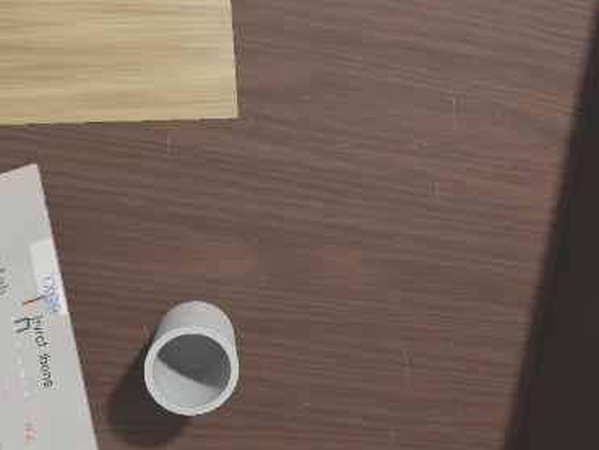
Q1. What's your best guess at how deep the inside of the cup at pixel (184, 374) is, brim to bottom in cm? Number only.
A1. 7

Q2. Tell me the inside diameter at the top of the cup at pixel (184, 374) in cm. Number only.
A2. 5

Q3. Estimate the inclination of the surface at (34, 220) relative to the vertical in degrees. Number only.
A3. 57

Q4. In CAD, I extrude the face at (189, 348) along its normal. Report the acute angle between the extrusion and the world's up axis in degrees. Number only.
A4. 0

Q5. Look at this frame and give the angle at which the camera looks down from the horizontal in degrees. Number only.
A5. 80

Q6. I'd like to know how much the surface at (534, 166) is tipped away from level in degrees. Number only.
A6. 0

